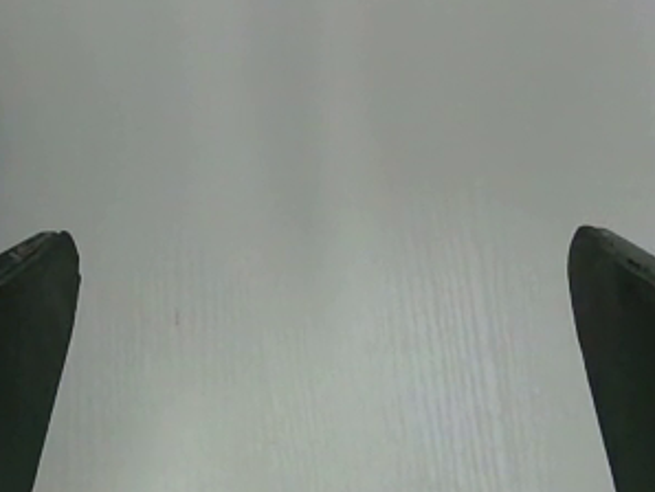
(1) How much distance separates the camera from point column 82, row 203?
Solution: ~0.362 m
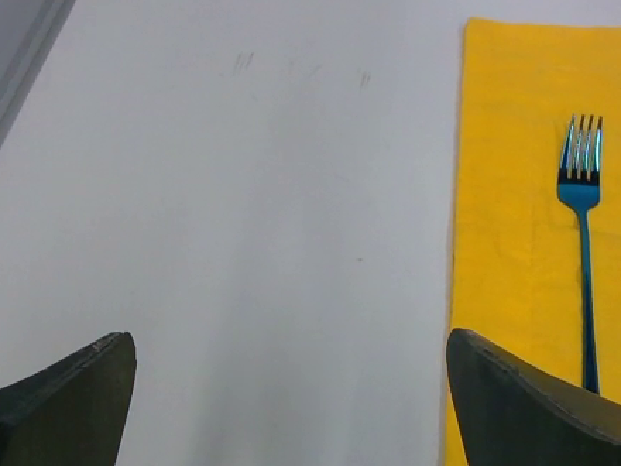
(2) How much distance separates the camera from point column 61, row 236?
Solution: ~0.355 m
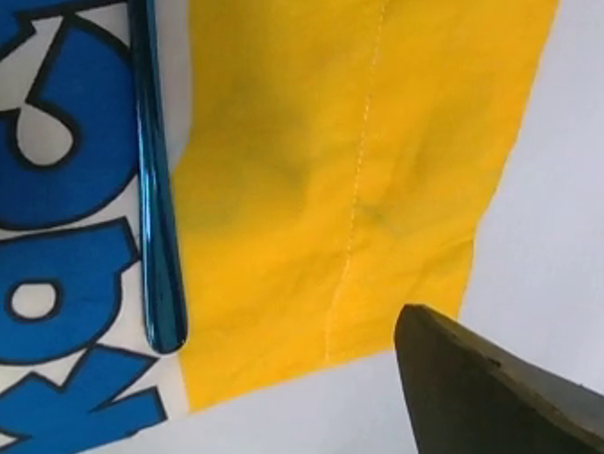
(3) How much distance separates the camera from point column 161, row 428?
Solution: ~0.213 m
